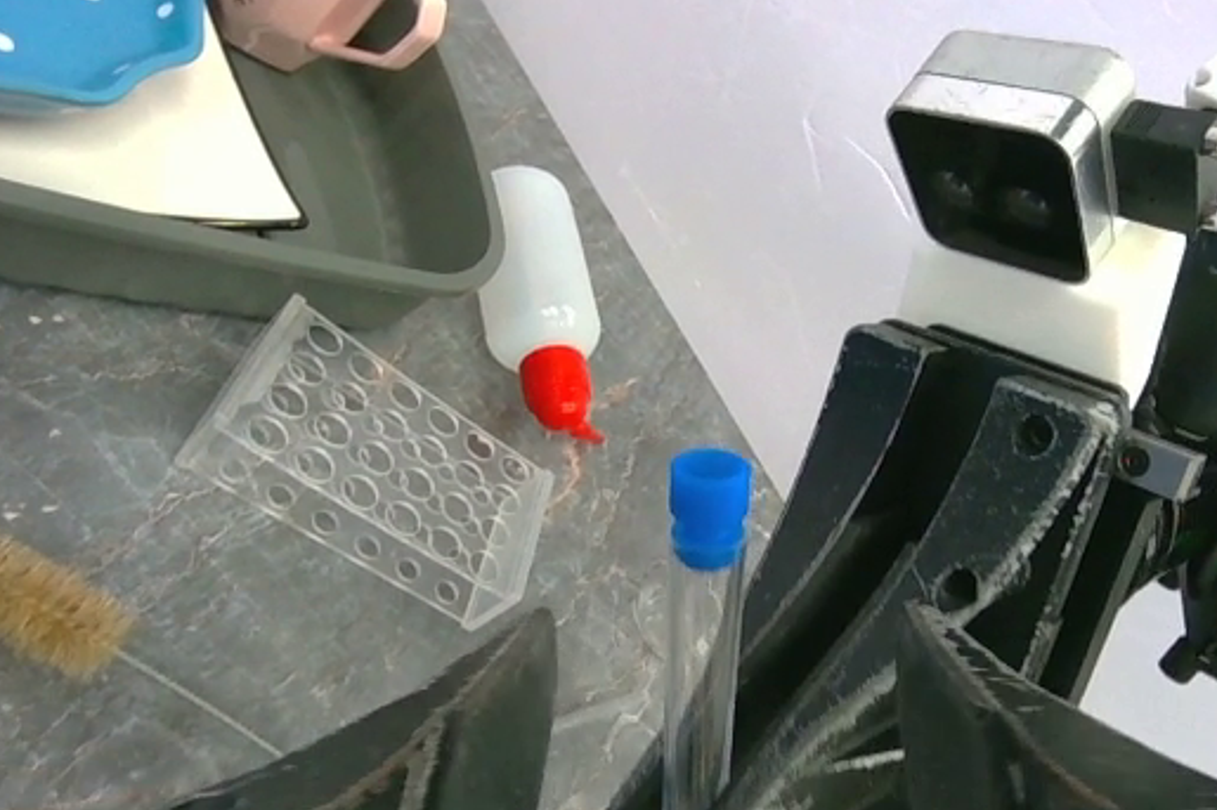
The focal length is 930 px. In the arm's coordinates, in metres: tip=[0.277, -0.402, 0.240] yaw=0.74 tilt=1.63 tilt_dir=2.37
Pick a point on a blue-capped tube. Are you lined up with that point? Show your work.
Blue-capped tube: at (710, 480)
Spot straight below the gripper: (715, 639)
Gap right in the picture: about -0.019 m
Gap up in the picture: about 0.010 m
Picture right, in the arm's axes = (cos(yaw), sin(yaw)) = (cos(0.74), sin(0.74)) = (0.738, 0.674)
Picture up, in the arm's axes = (-sin(yaw), cos(yaw)) = (-0.674, 0.738)
Move = gap right * picture right + gap up * picture up = -0.019 * (0.738, 0.674) + 0.010 * (-0.674, 0.738) = (-0.021, -0.005) m
Target = tip + move = (0.277, -0.402) + (-0.021, -0.005) = (0.256, -0.407) m
Distance to move = sqrt((-0.021)^2 + (-0.005)^2) = 0.022 m
Lined up (within 0.02 m)? 0.022 >= 0.02, so no
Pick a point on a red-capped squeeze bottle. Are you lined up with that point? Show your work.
Red-capped squeeze bottle: at (542, 319)
Spot straight below the gripper: (715, 639)
Gap right in the picture: about 0.037 m (as if seen from straight overhead; perspective puts the point's pixel left of the landing spot)
Gap up in the picture: about 0.303 m
Picture right, in the arm's axes = (cos(yaw), sin(yaw)) = (cos(0.74), sin(0.74)) = (0.738, 0.674)
Picture up, in the arm's axes = (-sin(yaw), cos(yaw)) = (-0.674, 0.738)
Move = gap right * picture right + gap up * picture up = 0.037 * (0.738, 0.674) + 0.303 * (-0.674, 0.738) = (-0.177, 0.249) m
Target = tip + move = (0.277, -0.402) + (-0.177, 0.249) = (0.100, -0.153) m
Distance to move = sqrt((-0.177)^2 + 0.249^2) = 0.305 m
Lined up (within 0.02 m)? 0.305 >= 0.02, so no
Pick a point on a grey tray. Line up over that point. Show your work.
Grey tray: at (374, 149)
Spot straight below the gripper: (715, 639)
Gap right in the picture: about -0.063 m
Gap up in the picture: about 0.384 m
Picture right, in the arm's axes = (cos(yaw), sin(yaw)) = (cos(0.74), sin(0.74)) = (0.738, 0.674)
Picture up, in the arm's axes = (-sin(yaw), cos(yaw)) = (-0.674, 0.738)
Move = gap right * picture right + gap up * picture up = -0.063 * (0.738, 0.674) + 0.384 * (-0.674, 0.738) = (-0.305, 0.241) m
Target = tip + move = (0.277, -0.402) + (-0.305, 0.241) = (-0.028, -0.161) m
Distance to move = sqrt((-0.305)^2 + 0.241^2) = 0.389 m
Lined up before the move (within 0.02 m)? 0.389 >= 0.02, so no
